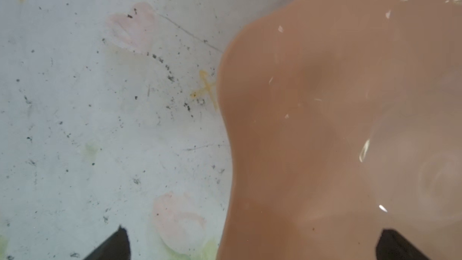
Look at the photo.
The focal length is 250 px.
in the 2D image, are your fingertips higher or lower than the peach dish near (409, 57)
Lower

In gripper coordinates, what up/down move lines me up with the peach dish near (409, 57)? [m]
Up by 0.040 m

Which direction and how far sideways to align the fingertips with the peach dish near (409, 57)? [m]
Right by 0.091 m

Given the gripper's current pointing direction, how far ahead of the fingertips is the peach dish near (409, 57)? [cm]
8.3 cm

